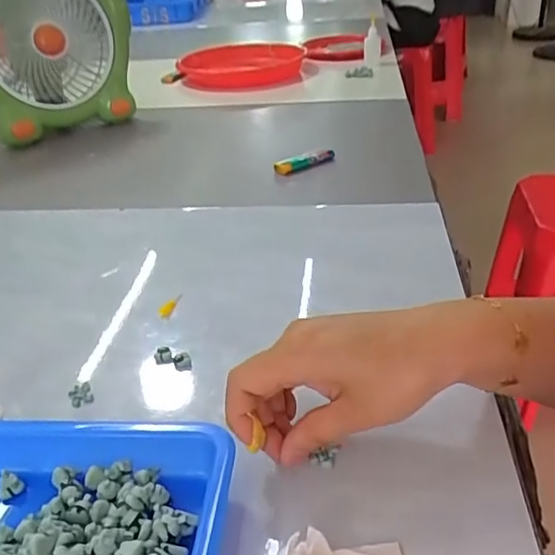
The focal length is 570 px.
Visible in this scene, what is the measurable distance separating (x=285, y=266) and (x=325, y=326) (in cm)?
20.0

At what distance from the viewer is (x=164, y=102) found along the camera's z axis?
1.15m

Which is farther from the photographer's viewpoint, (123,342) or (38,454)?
(123,342)

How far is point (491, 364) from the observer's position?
11.37 inches

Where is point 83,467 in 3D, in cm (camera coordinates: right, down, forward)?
(-10.5, 10.3, 31.1)

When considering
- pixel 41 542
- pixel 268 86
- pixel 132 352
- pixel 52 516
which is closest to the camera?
pixel 41 542

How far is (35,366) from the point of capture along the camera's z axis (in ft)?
1.36

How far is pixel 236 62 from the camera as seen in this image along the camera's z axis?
120.7 cm

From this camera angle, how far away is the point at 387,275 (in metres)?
0.49

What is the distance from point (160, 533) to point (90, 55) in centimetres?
89.5

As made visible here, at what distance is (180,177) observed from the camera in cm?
99.1

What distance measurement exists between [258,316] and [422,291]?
0.459 feet

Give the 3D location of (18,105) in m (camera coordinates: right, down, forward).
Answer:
(-0.372, -0.246, 0.822)

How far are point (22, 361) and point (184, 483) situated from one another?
0.19m

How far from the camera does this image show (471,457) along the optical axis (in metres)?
0.31

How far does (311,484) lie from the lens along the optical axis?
0.975 feet

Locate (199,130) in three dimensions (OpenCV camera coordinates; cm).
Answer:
(-13.0, -24.6, 95.9)

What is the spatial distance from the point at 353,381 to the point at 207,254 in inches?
10.21

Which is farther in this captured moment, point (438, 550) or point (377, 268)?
point (377, 268)

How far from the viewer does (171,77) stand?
3.724 feet

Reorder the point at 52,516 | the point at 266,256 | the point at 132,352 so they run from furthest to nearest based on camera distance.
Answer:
the point at 266,256
the point at 132,352
the point at 52,516

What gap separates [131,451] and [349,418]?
11.9 centimetres

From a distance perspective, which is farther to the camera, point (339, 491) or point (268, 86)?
point (268, 86)
